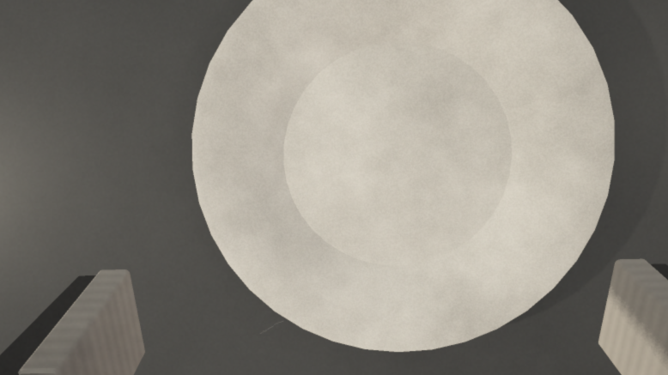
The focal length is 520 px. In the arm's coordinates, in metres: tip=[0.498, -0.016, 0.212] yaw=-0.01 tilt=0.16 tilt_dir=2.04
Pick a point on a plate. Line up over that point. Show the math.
Plate: pixel (403, 158)
Spot straight below the gripper: (373, 168)
Gap right in the image: about 0.015 m
Gap up in the image: about 0.005 m
Image right, in the arm's axes = (cos(yaw), sin(yaw)) = (cos(-0.01), sin(-0.01)) = (1.000, -0.010)
Image up, in the arm's axes = (-sin(yaw), cos(yaw)) = (0.010, 1.000)
Move = gap right * image right + gap up * image up = 0.015 * (1.000, -0.010) + 0.005 * (0.010, 1.000) = (0.015, 0.005) m
Goal = tip + move = (0.498, -0.016) + (0.015, 0.005) = (0.513, -0.011) m
Distance to move = sqrt(0.015^2 + 0.005^2) = 0.016 m
Lined up already (within 0.02 m)? 0.016 < 0.02, so yes
